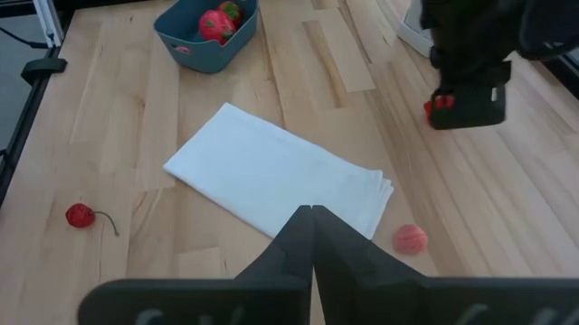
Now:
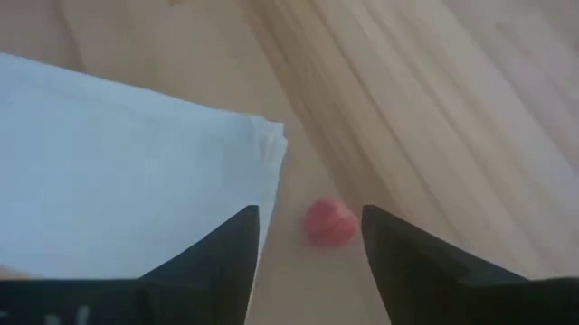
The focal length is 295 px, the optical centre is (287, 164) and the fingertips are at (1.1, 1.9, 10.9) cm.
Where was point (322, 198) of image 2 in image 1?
[407, 224]
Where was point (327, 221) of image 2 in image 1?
[410, 234]
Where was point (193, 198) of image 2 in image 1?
[335, 205]
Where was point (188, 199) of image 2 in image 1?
[332, 205]
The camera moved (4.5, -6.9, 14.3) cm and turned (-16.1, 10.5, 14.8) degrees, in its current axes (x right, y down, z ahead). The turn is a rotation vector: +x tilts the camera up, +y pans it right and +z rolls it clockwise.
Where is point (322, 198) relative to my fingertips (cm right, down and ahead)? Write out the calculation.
In image 1: (407, 224)
Lens distortion: small
Corrected for the turn = (407, 224) rotated by (16.1, -10.5, -14.8) degrees = (348, 116)
Shift in y = 116 − 198 = -82 px
Pixels from centre = 116 − 164 = -48 px
Depth = (focal length × move down − pixels from centre × move ahead) / shift = (295 × (-6.9) − (-48) × 14.3) / (-82) = (-2035.5 − (-686.4)) / (-82) = -1349.1 / (-82) = 16.5 cm
Right of the camera = (x − centre x) × depth / focal length = (322 − 287) × 16.5 / 295 = 2.0 cm
Down from the camera = (y − centre y) × depth / focal length = (198 − 164) × 16.5 / 295 = 1.9 cm
Offset = (right, down, depth) − fingertips = (2.0, 1.9, 16.5) − (1.1, 1.9, 10.9) = (0.9, 0.0, 5.6) cm
Is that point where the fingertips would close? no
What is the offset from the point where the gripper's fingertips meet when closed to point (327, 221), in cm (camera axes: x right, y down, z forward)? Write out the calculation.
In image 1: (410, 234)
Lens distortion: small
Corrected for the turn = (410, 234) rotated by (16.1, -10.5, -14.8) degrees = (352, 124)
Shift in y = 124 − 221 = -97 px
Pixels from centre = 124 − 164 = -40 px
Depth = (focal length × move down − pixels from centre × move ahead) / shift = (295 × (-6.9) − (-40) × 14.3) / (-97) = (-2035.5 − (-572)) / (-97) = -1463.5 / (-97) = 15.1 cm
Right of the camera = (x − centre x) × depth / focal length = (327 − 287) × 15.1 / 295 = 2.0 cm
Down from the camera = (y − centre y) × depth / focal length = (221 − 164) × 15.1 / 295 = 2.9 cm
Offset = (right, down, depth) − fingertips = (2.0, 2.9, 15.1) − (1.1, 1.9, 10.9) = (0.9, 1.0, 4.2) cm
Is that point where the fingertips would close? no
